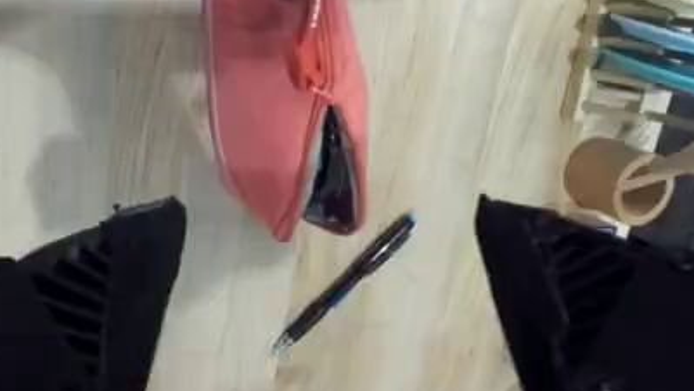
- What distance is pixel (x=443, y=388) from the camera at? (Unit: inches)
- 22.0 inches
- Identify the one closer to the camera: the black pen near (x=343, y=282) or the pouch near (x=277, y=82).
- the pouch
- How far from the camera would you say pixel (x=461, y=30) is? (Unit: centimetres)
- 45.7 centimetres
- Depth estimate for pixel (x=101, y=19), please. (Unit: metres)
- 0.368 metres
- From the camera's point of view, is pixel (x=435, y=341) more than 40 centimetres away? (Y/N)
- Y
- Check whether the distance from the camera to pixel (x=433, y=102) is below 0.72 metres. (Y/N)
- Y
